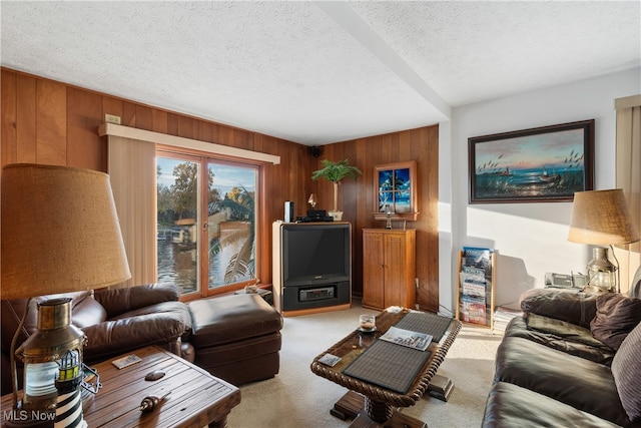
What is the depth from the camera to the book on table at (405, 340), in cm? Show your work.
Opposite edges: (384, 333), (430, 344)
True span across the view ≈ 29.0 cm
Span in the image = sqrt((430 - 384)^2 + (344 - 333)^2) = 47 px
Focal length ≈ 290 px
Depth = focal length * true span / span in the image = 290 * 29.0 / 47 = 178.9 cm
